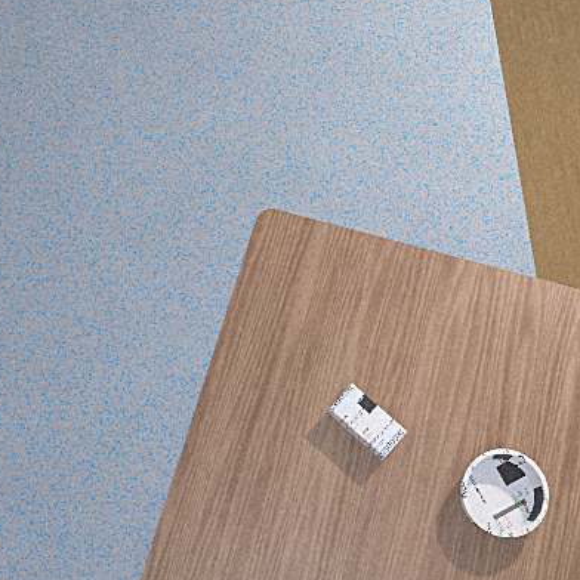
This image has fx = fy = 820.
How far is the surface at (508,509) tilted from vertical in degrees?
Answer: 90
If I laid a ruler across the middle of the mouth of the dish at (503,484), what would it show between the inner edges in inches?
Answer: 2.3
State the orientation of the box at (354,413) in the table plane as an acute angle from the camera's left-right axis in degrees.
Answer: 42
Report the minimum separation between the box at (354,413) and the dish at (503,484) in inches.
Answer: 2.1
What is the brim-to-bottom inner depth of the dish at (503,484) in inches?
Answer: 0.8
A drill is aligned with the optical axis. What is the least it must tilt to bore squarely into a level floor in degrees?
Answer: 19
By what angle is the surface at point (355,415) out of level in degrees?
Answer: 0
